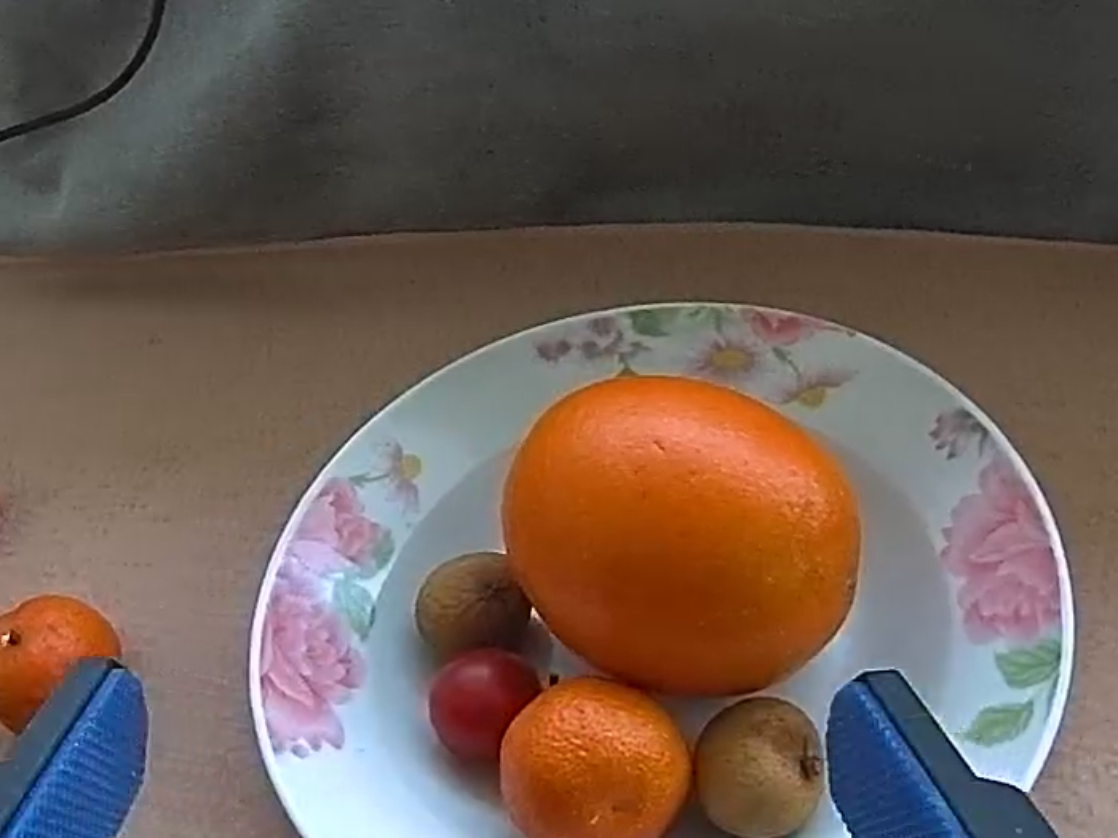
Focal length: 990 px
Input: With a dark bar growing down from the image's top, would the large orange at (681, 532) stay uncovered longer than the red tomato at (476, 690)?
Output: No.
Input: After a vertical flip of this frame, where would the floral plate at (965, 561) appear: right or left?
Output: Right.
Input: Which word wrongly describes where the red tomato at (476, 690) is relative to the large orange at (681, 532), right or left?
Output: Right.
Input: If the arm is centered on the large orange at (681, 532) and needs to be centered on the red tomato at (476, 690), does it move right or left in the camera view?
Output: Left.
